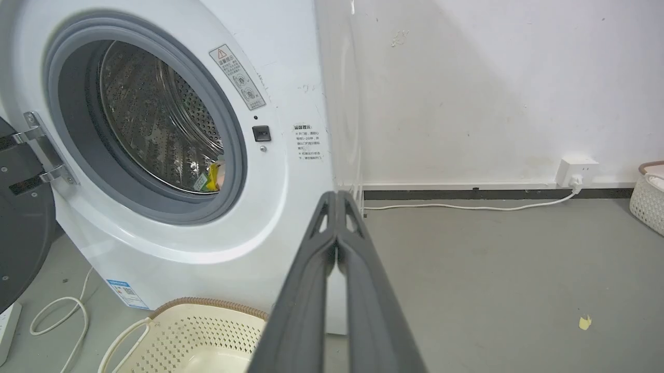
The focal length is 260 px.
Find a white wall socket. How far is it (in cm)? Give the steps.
Location: (579, 166)
Edge pixels: (557, 171), (596, 171)
Apparent size = 596 − 557 = 39 px
True size ≈ 11.2 cm
Depth = focal length × true size / apparent size = 260 × 11.2 / 39 = 74.7 cm
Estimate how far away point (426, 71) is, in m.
0.72
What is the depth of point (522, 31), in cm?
63.9
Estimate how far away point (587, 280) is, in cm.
64.6
